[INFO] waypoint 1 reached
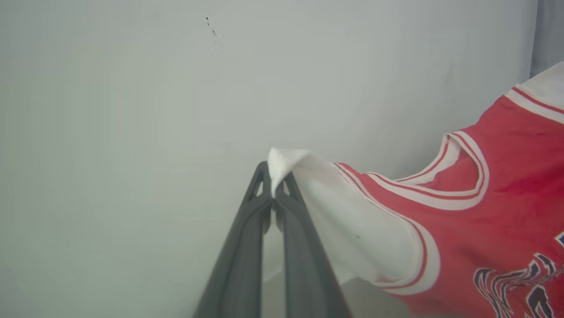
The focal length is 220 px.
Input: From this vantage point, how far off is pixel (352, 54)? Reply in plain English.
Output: The image puts pixel (352, 54) at a depth of 482 millimetres.
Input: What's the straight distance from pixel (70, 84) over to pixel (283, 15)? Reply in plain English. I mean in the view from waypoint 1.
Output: The direct distance between pixel (70, 84) and pixel (283, 15) works out to 429 millimetres.
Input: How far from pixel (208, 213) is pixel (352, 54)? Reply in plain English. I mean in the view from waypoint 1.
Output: Pixel (352, 54) and pixel (208, 213) sit about 508 millimetres from each other.
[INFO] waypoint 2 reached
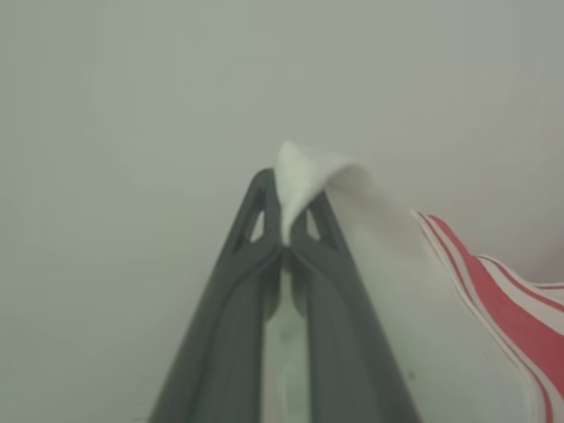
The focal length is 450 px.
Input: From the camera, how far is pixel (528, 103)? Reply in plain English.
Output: Pixel (528, 103) lies at roughly 282 millimetres from the camera.
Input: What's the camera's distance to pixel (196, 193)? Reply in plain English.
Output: The depth of pixel (196, 193) is 284 millimetres.
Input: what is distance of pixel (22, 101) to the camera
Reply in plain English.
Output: Judging by eye, pixel (22, 101) is 256 millimetres from the camera.
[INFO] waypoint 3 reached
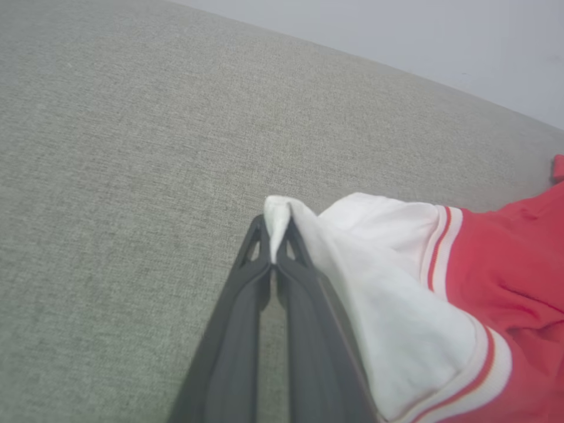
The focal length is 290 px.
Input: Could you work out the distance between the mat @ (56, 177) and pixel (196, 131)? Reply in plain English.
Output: Straight-line distance, the mat @ (56, 177) to pixel (196, 131): 85 millimetres.
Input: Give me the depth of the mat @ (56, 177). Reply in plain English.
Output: The mat @ (56, 177) has a depth from the camera of 153 millimetres.
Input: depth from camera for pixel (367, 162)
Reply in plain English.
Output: The estimated depth of pixel (367, 162) from the camera is 218 millimetres.
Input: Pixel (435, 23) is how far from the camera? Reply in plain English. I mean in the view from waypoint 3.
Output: The z-distance from the camera to pixel (435, 23) is 530 millimetres.
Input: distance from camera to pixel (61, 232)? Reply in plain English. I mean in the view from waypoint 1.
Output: The distance from the camera to pixel (61, 232) is 472 millimetres.
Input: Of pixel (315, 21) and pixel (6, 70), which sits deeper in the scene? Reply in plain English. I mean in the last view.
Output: For pixel (315, 21) versus pixel (6, 70), the deeper object is pixel (315, 21).
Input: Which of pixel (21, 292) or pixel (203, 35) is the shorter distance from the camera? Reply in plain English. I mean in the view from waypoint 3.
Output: Comparing how far pixel (21, 292) and pixel (203, 35) are from the camera, the nearer is pixel (21, 292).
